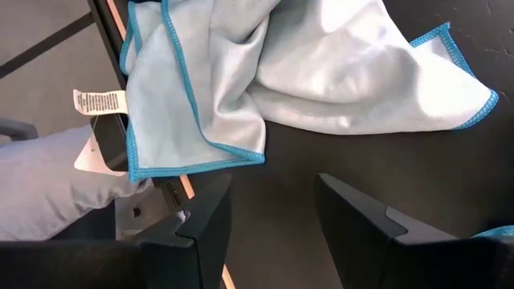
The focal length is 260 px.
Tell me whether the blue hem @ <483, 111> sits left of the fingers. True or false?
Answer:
false
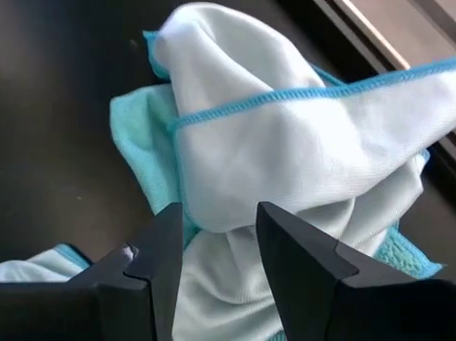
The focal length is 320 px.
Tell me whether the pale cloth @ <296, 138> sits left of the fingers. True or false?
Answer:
false
